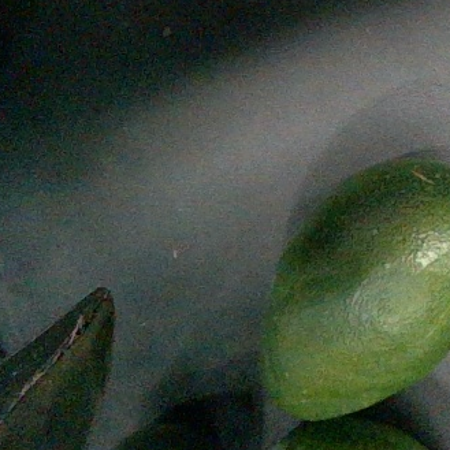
<question>Along the tool's pointing axis, how far past the tip is the dark green oval avocado at pixel <382, 286>? Answer in a sentence.</question>
<answer>The gripper's remaining advance to be level with the dark green oval avocado at pixel <382, 286> is 27 mm.</answer>
<question>how much do we shift the wrist sideways to center the fingers on the dark green oval avocado at pixel <382, 286>
Answer in a sentence.</question>
<answer>The arm's lateral step to align the jaws with the dark green oval avocado at pixel <382, 286> is 14 mm to the right.</answer>
